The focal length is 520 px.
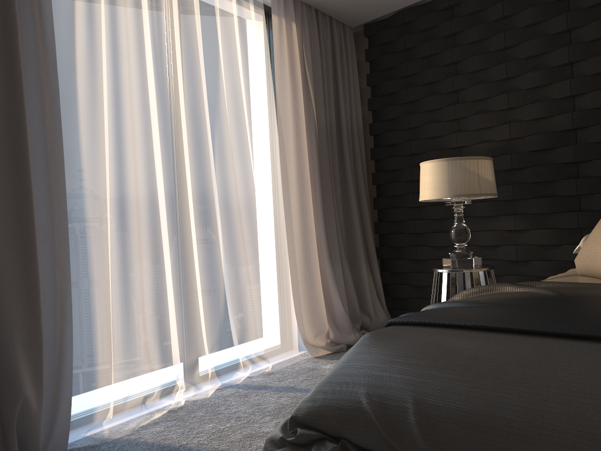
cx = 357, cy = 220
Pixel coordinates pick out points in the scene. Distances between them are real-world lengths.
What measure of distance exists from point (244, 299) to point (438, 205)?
1.53 m

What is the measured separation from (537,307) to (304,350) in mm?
2480

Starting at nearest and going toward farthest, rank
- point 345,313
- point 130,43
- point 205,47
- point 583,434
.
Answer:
point 583,434, point 130,43, point 205,47, point 345,313

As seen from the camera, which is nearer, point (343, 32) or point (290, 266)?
point (290, 266)

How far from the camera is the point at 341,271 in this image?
3769mm

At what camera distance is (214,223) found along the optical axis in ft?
9.54

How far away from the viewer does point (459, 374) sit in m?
1.24

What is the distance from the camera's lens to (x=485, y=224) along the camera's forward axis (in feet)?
11.6

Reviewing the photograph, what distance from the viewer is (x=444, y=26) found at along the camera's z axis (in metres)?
3.68

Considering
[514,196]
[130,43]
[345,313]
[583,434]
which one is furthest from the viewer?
[345,313]

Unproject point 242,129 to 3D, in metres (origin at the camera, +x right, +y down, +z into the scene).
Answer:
(-0.70, -0.56, 3.16)

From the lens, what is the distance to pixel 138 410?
2.52 m

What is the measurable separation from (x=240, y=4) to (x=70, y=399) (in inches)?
94.8

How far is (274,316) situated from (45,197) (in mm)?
1632

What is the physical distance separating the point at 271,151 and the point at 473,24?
164 centimetres

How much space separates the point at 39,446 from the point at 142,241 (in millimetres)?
994

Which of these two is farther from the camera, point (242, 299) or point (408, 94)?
point (408, 94)

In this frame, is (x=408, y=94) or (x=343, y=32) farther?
(x=343, y=32)

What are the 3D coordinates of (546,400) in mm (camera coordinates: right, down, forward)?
(395, 376, 1079)

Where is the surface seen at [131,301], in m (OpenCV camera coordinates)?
(-1.09, 0.39, 2.50)

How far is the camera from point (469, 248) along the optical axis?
3595mm

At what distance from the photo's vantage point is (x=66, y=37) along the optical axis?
228 cm

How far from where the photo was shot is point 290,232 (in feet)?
11.4
